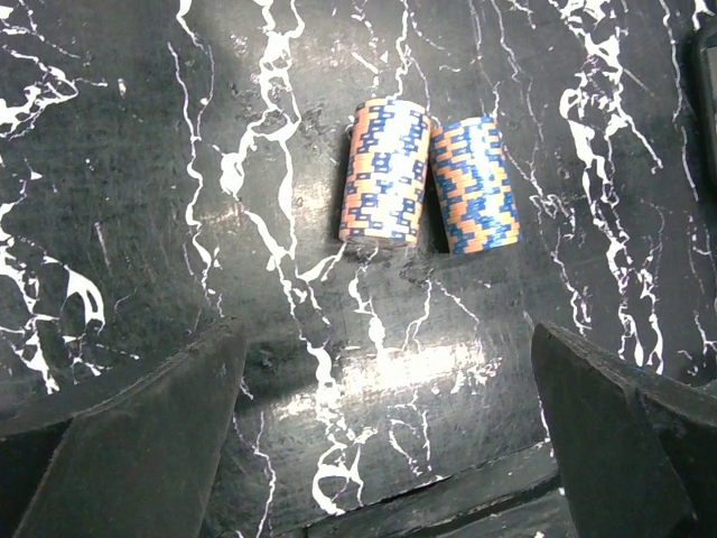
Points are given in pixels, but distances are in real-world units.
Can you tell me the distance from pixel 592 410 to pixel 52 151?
244 mm

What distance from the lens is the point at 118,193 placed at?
0.236m

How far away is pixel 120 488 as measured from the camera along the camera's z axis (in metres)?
0.086

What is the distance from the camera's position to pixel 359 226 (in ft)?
0.752

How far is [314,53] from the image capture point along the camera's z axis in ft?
0.865

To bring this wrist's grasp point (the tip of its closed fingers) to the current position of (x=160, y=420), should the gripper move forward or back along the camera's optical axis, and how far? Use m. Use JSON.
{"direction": "back", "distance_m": 0.049}

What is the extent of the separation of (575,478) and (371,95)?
22.1 centimetres

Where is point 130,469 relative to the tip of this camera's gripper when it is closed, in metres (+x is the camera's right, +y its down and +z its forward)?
(-0.050, 0.017, -0.060)

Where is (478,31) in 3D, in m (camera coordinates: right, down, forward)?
(0.074, -0.144, 0.290)

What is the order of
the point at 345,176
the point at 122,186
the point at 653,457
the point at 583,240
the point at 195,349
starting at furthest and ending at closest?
the point at 583,240 → the point at 345,176 → the point at 122,186 → the point at 195,349 → the point at 653,457

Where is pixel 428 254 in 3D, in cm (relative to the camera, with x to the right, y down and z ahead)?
(4.0, -0.8, 27.4)

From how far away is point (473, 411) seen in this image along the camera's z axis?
0.276 m

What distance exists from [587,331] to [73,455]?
0.962ft

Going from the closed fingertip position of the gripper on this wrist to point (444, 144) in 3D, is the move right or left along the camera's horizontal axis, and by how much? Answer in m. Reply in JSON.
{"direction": "right", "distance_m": 0.035}

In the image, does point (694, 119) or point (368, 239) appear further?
point (694, 119)

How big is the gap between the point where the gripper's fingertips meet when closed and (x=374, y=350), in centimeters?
11.6

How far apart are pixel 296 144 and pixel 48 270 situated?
0.425ft

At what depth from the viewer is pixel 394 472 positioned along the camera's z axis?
262 millimetres

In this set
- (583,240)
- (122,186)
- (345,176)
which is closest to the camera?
(122,186)

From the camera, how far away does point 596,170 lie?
0.307 m

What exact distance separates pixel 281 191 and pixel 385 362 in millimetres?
107

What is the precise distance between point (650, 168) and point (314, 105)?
232 mm

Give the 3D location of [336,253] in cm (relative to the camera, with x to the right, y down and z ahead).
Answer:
(-1.1, -0.8, 26.0)

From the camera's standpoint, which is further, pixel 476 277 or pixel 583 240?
pixel 583 240

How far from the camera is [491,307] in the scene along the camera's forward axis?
282mm

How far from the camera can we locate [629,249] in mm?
310

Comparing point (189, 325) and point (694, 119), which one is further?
point (694, 119)
